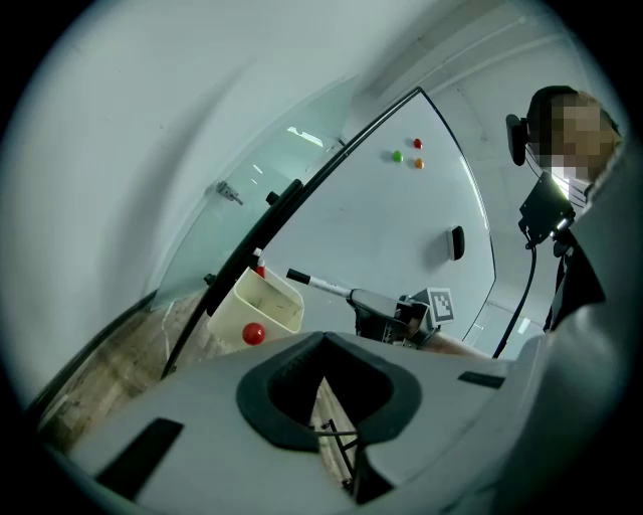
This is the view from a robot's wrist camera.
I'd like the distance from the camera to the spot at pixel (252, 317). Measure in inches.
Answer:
Seen from the camera, the spot at pixel (252, 317) lies at a depth of 7.4 inches.
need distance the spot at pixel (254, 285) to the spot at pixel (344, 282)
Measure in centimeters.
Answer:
The direct distance between the spot at pixel (254, 285) and the spot at pixel (344, 282) works out to 18.9 centimeters.
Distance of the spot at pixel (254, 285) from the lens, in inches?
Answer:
The spot at pixel (254, 285) appears at a camera distance of 9.1 inches.
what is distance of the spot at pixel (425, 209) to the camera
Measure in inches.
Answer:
The spot at pixel (425, 209) appears at a camera distance of 14.3 inches.
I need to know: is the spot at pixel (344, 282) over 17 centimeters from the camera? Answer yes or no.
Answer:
Yes.
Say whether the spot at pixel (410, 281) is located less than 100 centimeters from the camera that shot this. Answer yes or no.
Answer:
Yes.
